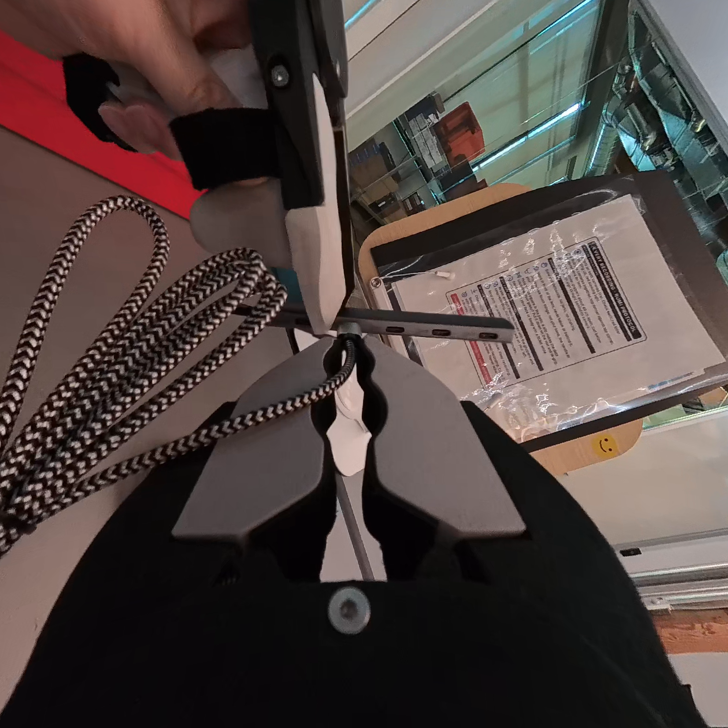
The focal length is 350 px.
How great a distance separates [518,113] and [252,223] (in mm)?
5568

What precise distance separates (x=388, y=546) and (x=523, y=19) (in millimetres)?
3948

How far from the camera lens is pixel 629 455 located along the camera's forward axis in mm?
3380

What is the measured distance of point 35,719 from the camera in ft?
0.139

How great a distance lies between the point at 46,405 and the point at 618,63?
5.147 metres

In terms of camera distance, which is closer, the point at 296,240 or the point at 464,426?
the point at 464,426

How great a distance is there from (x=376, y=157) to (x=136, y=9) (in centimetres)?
385.8

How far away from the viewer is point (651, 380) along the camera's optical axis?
382 millimetres

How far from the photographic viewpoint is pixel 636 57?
299.8 cm

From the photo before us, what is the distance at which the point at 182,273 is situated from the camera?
351mm

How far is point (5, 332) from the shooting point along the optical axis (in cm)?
20.7

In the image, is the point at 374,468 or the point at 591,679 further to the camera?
the point at 374,468

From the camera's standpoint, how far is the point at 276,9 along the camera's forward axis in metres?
0.100

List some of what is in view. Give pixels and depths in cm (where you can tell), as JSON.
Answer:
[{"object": "cable", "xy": [105, 379]}, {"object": "hub", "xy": [425, 329], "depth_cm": 16.5}]

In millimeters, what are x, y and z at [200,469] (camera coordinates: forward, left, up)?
(76, 36, -23)

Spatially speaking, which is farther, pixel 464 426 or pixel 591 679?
pixel 464 426

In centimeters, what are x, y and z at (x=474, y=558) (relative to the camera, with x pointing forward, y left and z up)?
(6.1, -1.9, -3.3)

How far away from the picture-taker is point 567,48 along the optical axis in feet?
12.179
